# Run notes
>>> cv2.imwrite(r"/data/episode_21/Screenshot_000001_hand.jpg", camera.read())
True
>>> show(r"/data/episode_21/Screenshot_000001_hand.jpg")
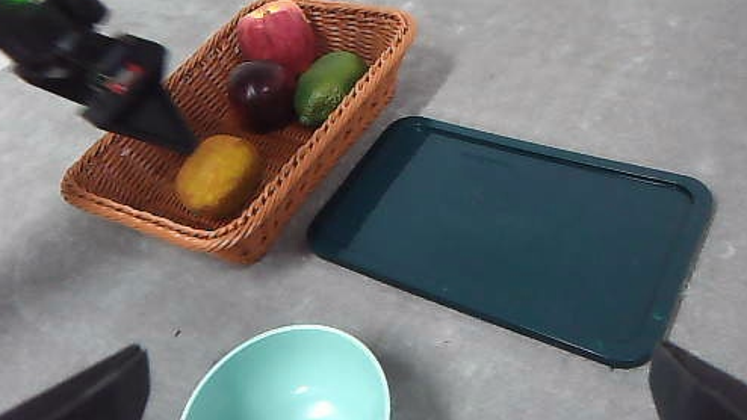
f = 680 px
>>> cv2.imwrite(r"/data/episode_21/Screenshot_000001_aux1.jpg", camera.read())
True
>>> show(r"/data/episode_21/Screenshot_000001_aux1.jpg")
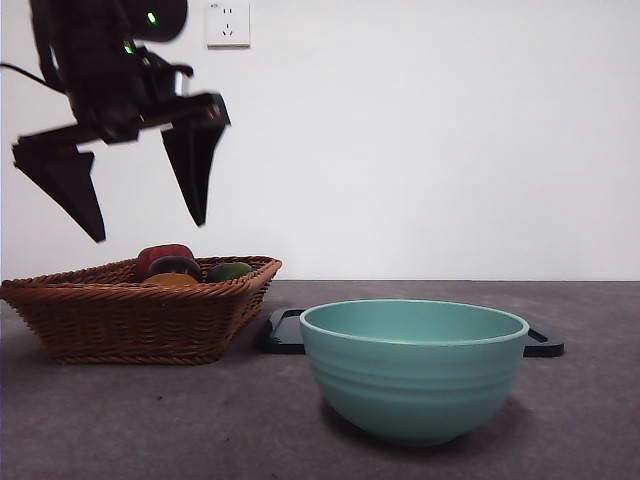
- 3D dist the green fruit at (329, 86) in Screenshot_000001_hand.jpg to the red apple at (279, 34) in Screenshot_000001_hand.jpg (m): 0.084
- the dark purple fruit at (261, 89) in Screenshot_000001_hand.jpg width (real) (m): 0.054
